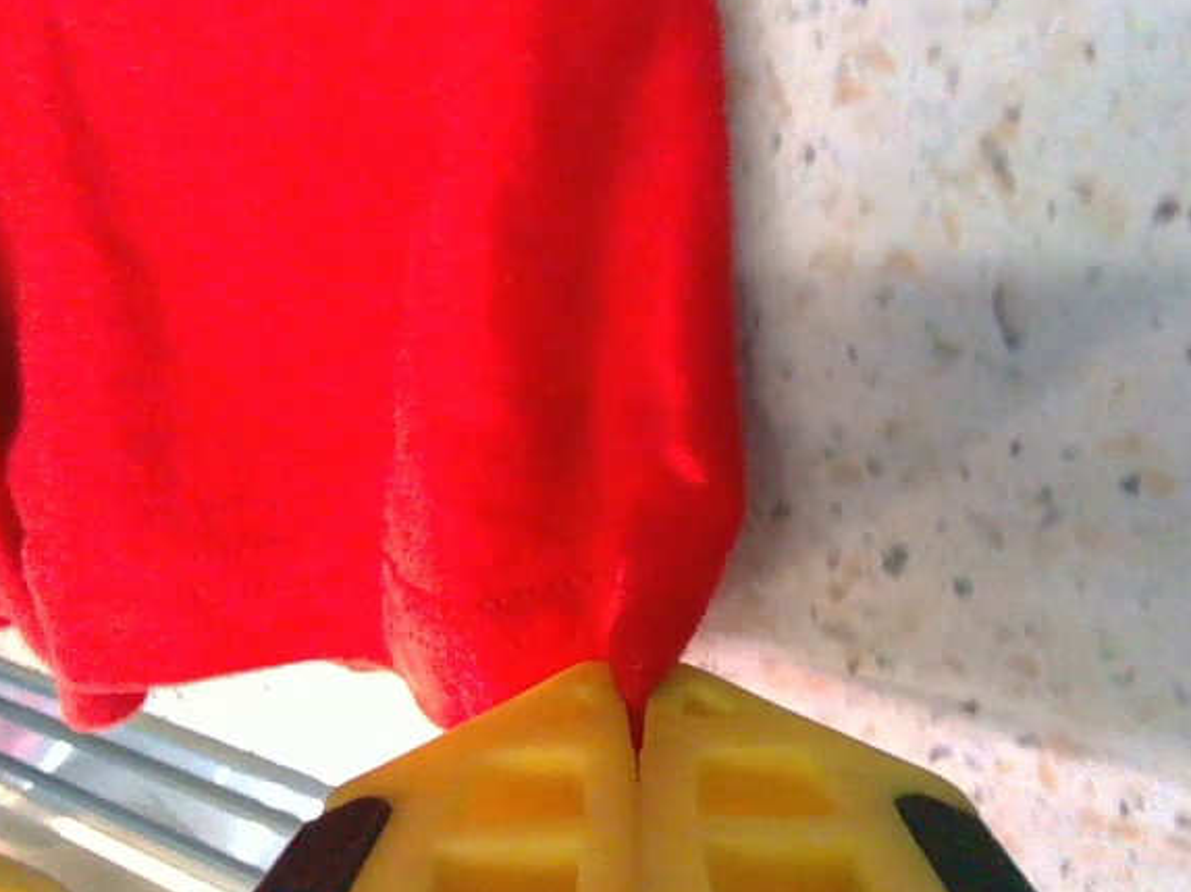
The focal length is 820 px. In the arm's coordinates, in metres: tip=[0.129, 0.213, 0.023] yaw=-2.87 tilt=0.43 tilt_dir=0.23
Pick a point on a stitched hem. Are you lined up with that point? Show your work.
Stitched hem: pixel (522, 597)
Spot straight below the gripper: (690, 626)
Gap right in the image ≈ -0.013 m
Gap up in the image ≈ 0.013 m
Image right, in the arm's axes = (cos(yaw), sin(yaw)) = (cos(-2.87), sin(-2.87)) = (-0.963, -0.268)
Image up, in the arm's axes = (-sin(yaw), cos(yaw)) = (0.268, -0.963)
Move = gap right × image right + gap up × image up = -0.013 × (-0.963, -0.268) + 0.013 × (0.268, -0.963) = (0.016, -0.009) m
Goal = tip + move = (0.129, 0.213) + (0.016, -0.009) = (0.145, 0.204) m
Length of the move = √(0.016² + (-0.009)²) = 0.018 m
Lined up (within 0.02 m)? 0.018 < 0.02, so yes
